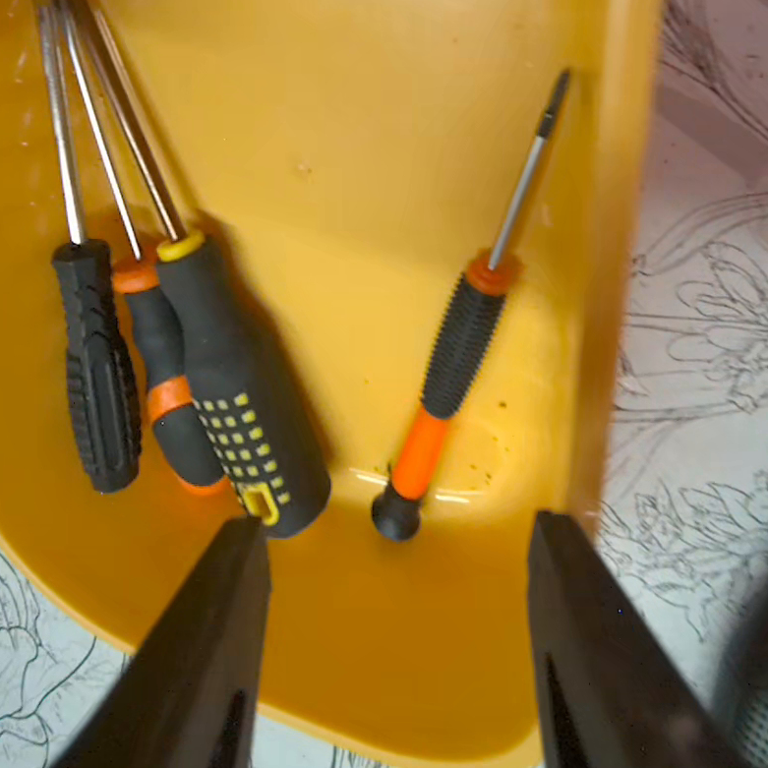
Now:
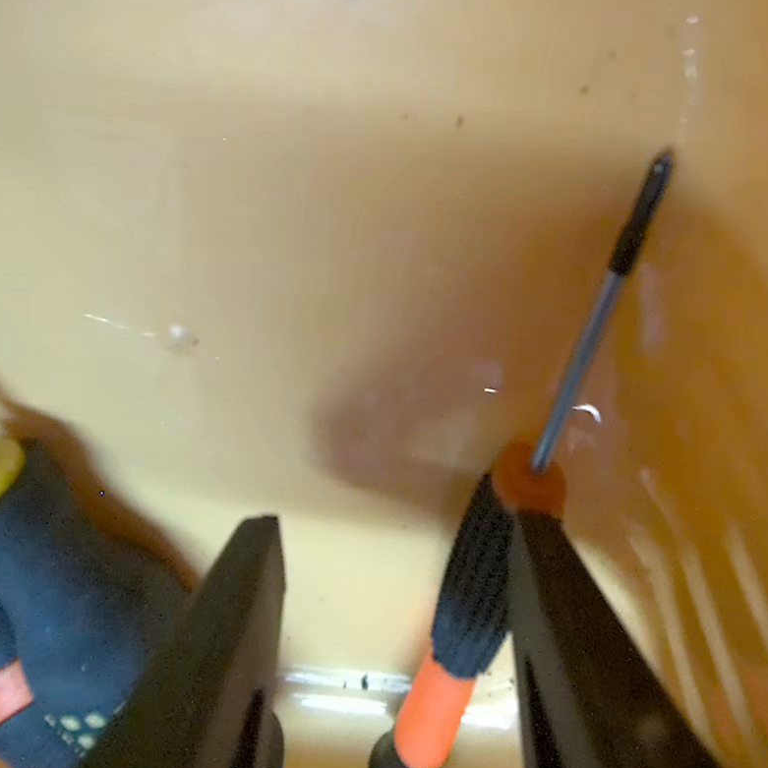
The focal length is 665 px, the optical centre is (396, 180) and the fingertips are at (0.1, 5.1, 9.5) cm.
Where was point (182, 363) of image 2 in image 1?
[301, 183]
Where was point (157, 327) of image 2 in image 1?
[289, 162]
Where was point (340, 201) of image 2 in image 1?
[390, 87]
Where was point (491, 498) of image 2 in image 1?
[466, 286]
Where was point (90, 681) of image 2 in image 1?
[225, 375]
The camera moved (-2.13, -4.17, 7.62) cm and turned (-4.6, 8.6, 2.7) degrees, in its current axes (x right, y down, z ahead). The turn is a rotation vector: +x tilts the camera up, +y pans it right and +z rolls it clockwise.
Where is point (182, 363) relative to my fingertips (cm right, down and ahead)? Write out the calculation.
Same point in image 1: (301, 183)
Lens distortion: small
Without the rotation = (301, 183) rotated by (4.6, -8.6, -2.7) degrees = (195, 136)
Shift in y = 136 − 363 = -227 px
Pixels from centre = 136 − 180 = -44 px
Depth = (focal length × move down − pixels from centre × move ahead) ÷ shift = (665 × (-4.17) − (-44) × 7.62) ÷ (-227) = (-2773.05 − (-335.28)) ÷ (-227) = -2437.77 ÷ (-227) = 10.7 cm
Right of the camera ≈ -3.4 cm
Down from the camera ≈ 2.7 cm
Offset = (right, down, depth) − fingertips = (-3.4, 2.7, 10.7) − (0.1, 5.1, 9.5) = (-3.5, -2.4, 1.2) cm
Is that point where the fingertips would close? no
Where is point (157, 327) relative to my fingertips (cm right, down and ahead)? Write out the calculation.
Same point in image 1: (289, 162)
Lens distortion: small
Without the rotation = (289, 162) rotated by (4.6, -8.6, -2.7) degrees = (180, 114)
Shift in y = 114 − 327 = -213 px
Pixels from centre = 114 − 180 = -66 px
Depth = (focal length × move down − pixels from centre × move ahead) ÷ shift = (665 × (-4.17) − (-66) × 7.62) ÷ (-213) = (-2773.05 − (-502.92)) ÷ (-213) = -2270.13 ÷ (-213) = 10.7 cm
Right of the camera ≈ -3.8 cm
Down from the camera ≈ 2.2 cm
Offset = (right, down, depth) − fingertips = (-3.8, 2.2, 10.7) − (0.1, 5.1, 9.5) = (-3.9, -2.9, 1.2) cm
Is that point where the fingertips would close? no
